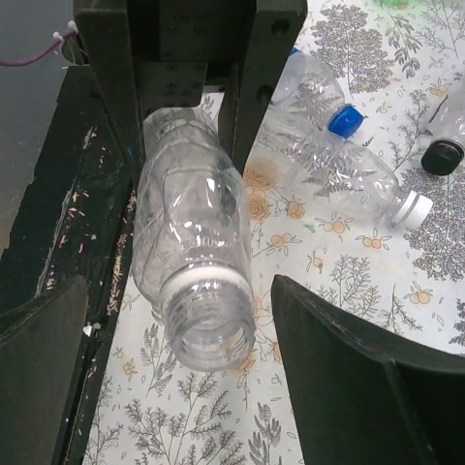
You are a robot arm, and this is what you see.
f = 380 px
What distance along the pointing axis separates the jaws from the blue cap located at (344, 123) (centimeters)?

24.1 cm

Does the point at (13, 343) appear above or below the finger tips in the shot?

Below

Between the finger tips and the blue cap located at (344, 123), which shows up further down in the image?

The finger tips

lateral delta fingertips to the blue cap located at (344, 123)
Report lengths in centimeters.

Right by 15.8 cm

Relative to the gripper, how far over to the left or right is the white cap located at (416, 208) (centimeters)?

Right by 19.8 cm

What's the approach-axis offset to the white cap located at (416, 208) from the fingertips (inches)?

5.6 in

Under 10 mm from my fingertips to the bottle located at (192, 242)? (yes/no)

No

